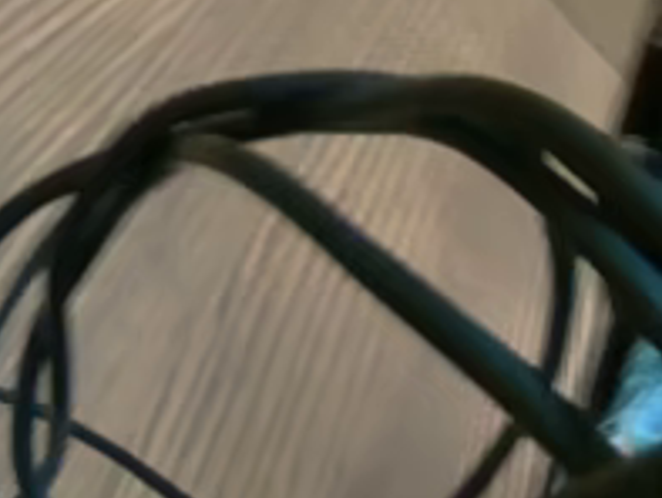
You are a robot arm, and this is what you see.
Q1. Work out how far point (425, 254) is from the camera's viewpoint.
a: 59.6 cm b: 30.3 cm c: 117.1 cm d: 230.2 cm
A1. a

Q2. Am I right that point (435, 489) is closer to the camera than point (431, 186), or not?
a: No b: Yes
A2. b

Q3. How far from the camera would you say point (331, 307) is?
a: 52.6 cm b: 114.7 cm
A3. a

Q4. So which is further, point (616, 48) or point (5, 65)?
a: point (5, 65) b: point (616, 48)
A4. b

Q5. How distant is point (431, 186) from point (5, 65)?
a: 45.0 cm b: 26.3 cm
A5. b

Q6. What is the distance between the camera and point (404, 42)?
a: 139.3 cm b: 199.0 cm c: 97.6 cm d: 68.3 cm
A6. d

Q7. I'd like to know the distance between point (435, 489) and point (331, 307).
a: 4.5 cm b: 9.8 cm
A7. b

